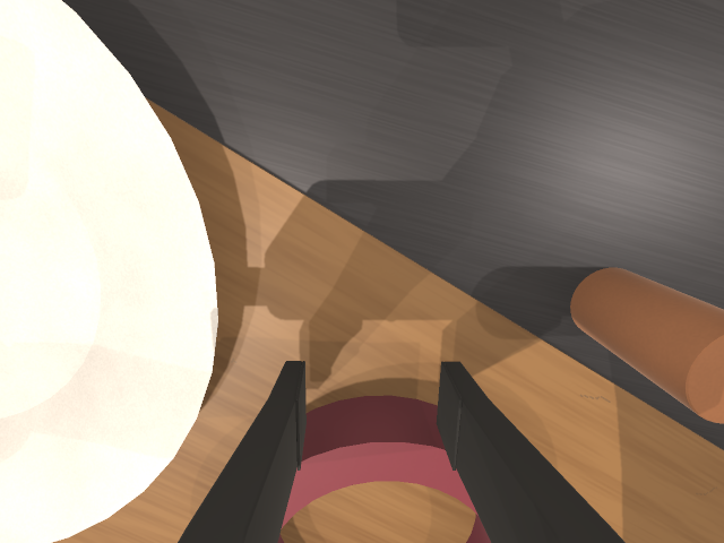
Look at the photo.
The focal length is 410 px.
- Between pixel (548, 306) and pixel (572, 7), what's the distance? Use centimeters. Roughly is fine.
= 9
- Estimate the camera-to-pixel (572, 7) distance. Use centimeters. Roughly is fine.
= 12
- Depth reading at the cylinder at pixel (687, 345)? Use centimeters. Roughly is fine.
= 10
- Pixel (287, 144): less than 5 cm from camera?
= no
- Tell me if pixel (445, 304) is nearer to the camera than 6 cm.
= no
